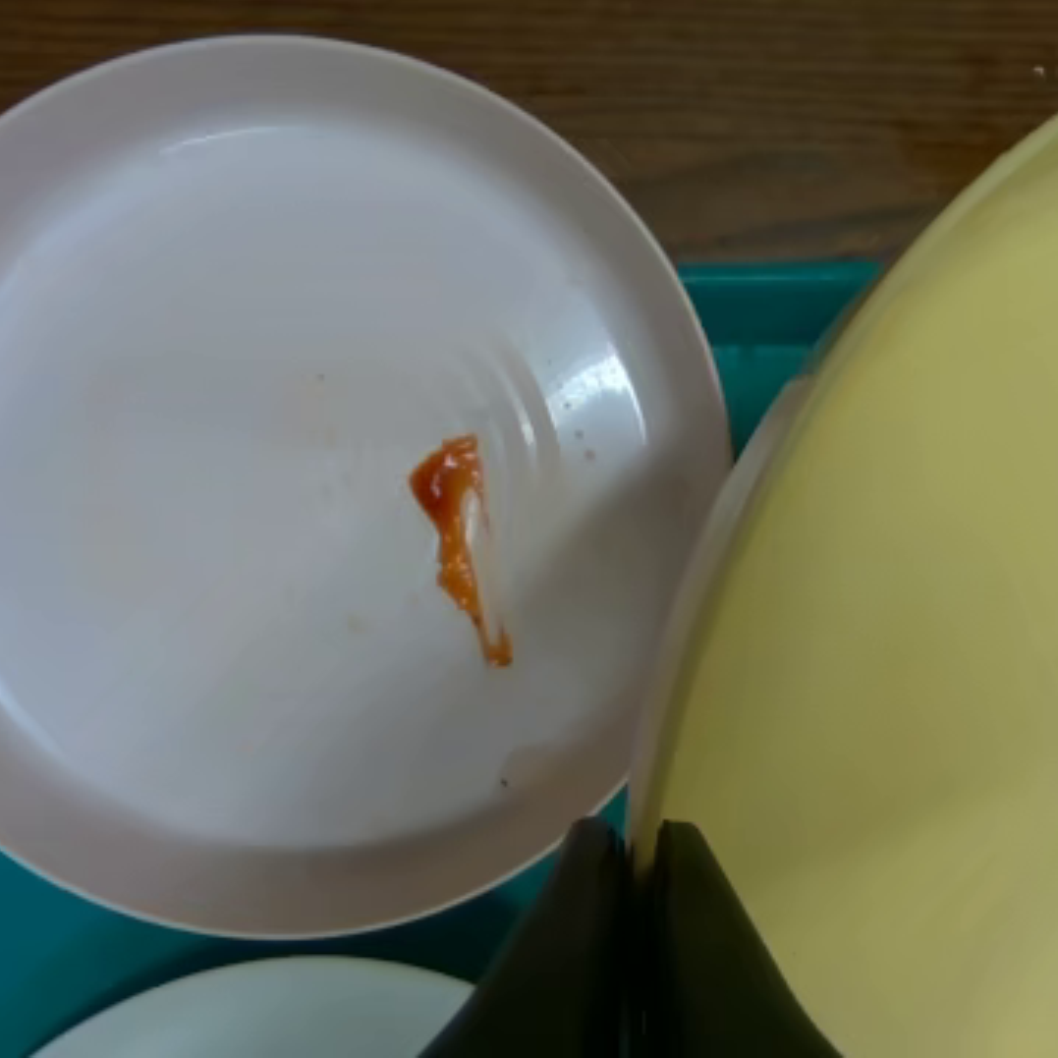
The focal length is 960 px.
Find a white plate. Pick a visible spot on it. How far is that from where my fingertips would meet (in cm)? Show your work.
Where the fingertips would meet: at (627, 869), depth ≈ 9.5 cm
White plate: at (266, 266), depth ≈ 20.9 cm
Forward = object depth - fingertip depth = 20.9 - 9.5 = 11.4 cm
Right of the fingertips ≈ -8.0 cm
Down from the fingertips ≈ -9.1 cm
Distance = √(forward² + right² + down²) = √(11.4² + (-8.0)² + (-9.1)²) = 16.6 cm
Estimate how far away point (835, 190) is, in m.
0.24
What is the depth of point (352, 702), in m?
0.22
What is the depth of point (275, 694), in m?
0.22
